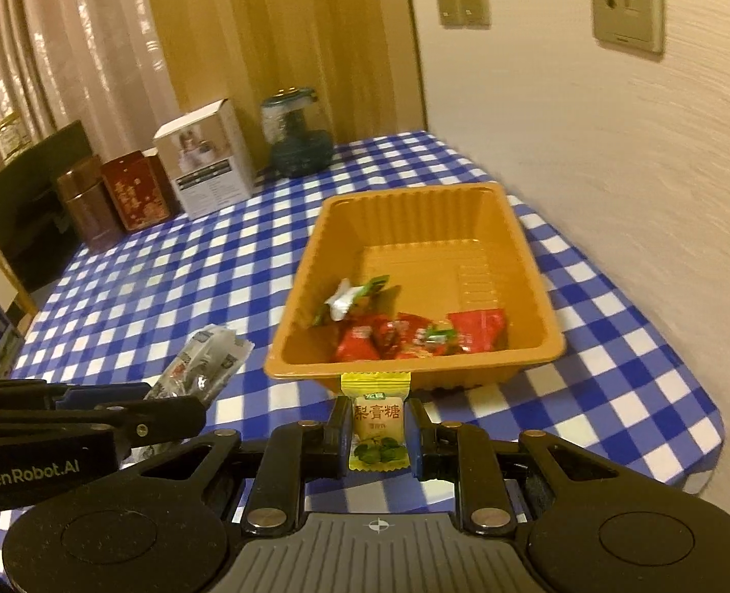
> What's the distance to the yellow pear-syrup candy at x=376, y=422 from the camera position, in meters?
Approx. 0.138 meters
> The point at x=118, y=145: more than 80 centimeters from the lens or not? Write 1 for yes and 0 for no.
1
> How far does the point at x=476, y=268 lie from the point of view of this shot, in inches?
Approx. 16.2 inches
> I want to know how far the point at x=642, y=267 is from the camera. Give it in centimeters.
Approx. 30.1 centimeters
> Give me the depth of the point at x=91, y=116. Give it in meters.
Approx. 1.224 meters
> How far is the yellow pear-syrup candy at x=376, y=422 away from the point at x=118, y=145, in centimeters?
Approx. 178.0 centimeters
